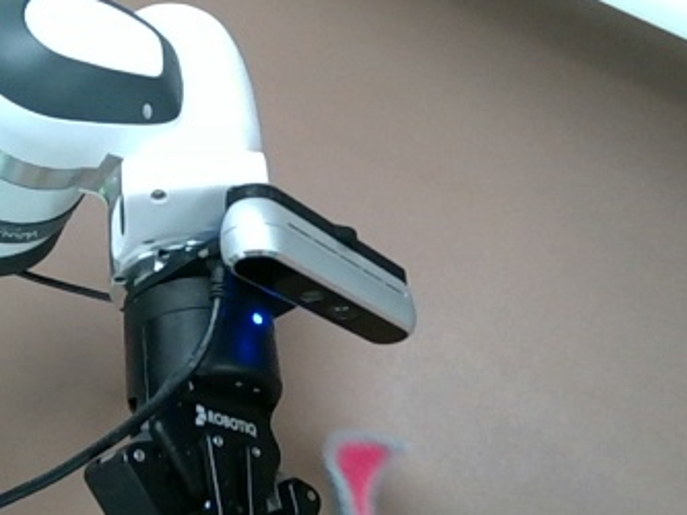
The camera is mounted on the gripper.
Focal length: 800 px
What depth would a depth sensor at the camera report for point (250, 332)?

37.9 cm

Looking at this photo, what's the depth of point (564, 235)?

66.8 cm

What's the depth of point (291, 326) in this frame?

66.7 cm

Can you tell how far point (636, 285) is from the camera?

64.4 cm

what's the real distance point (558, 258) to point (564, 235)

2.1 cm

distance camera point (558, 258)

66.1 cm

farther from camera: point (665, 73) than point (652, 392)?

Yes

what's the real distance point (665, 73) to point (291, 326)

37.8 cm

